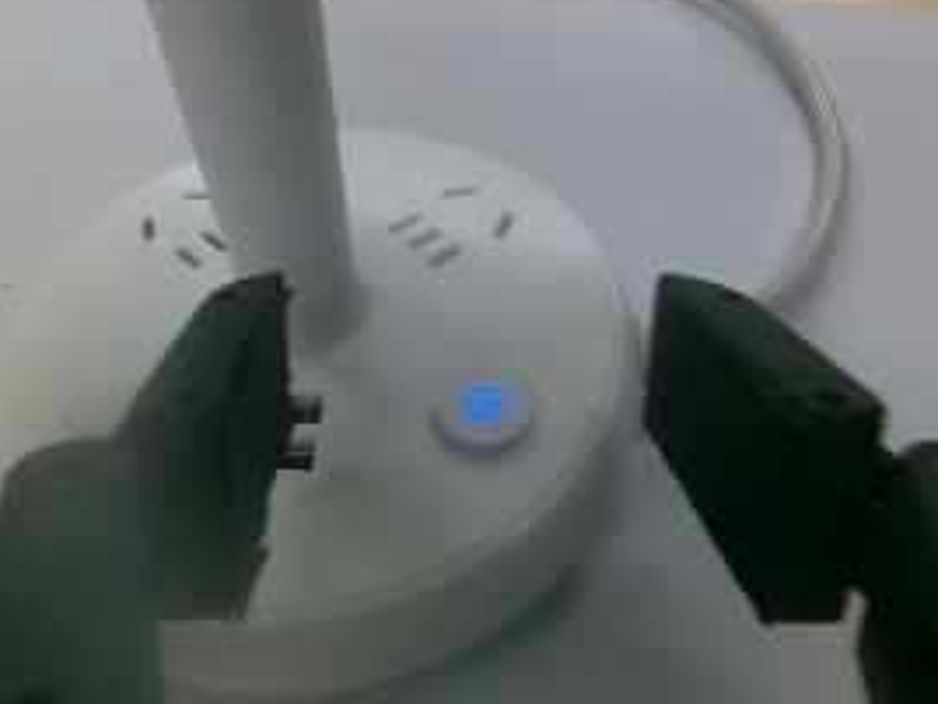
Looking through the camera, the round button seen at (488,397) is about 119 millimeters away.
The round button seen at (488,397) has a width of 15 millimeters.
